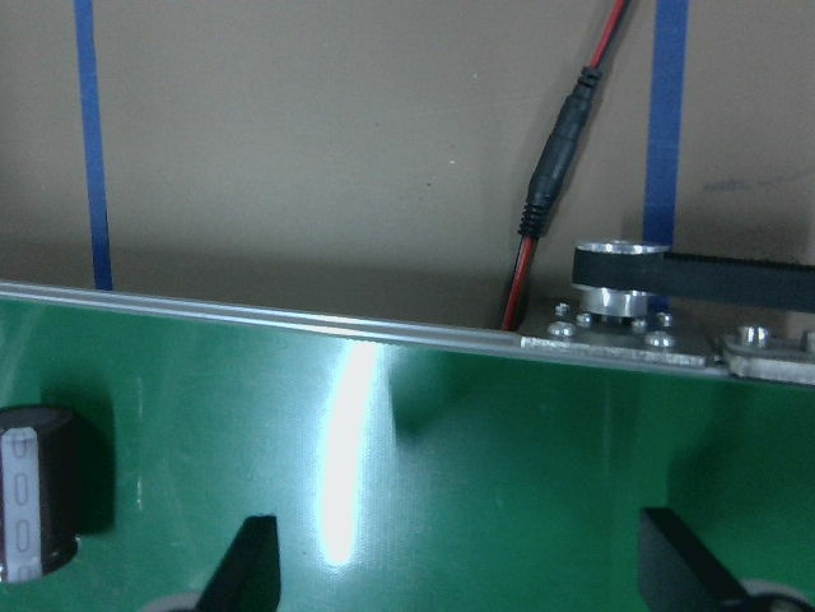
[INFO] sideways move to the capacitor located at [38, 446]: 134 mm to the left.
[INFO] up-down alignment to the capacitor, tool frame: 10 mm up.
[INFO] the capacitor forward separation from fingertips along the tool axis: 34 mm.
